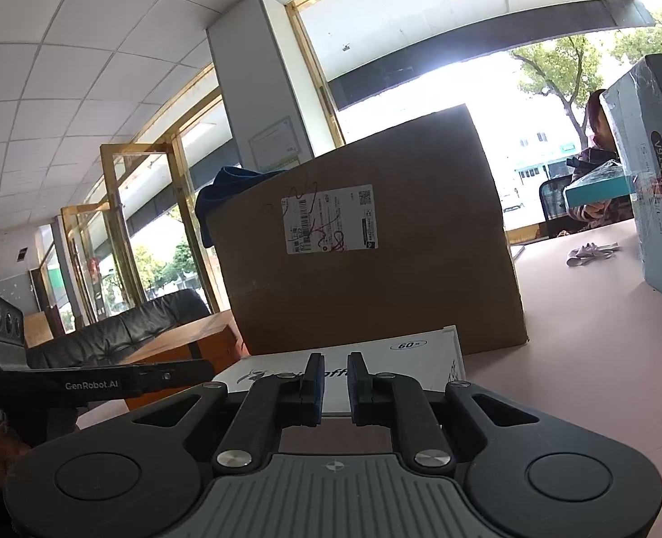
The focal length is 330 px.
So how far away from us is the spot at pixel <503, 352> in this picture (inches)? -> 13.8 in.
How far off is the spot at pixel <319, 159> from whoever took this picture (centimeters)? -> The spot at pixel <319, 159> sits about 41.1 cm away.
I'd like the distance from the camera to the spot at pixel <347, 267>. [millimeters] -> Depth: 422 mm.
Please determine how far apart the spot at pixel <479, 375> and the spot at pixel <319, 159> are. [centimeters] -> Roughly 31.7 cm.
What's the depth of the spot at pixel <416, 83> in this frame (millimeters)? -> Approximately 3204 mm.
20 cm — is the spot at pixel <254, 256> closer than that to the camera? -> nope
